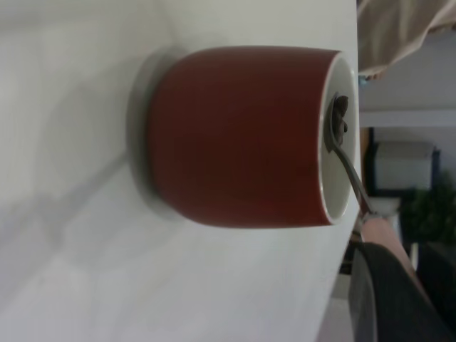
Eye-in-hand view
The range from the camera to the red cup seen at <235, 136> is 182 millimetres.
The real-world width of the red cup seen at <235, 136> is close to 114 millimetres.
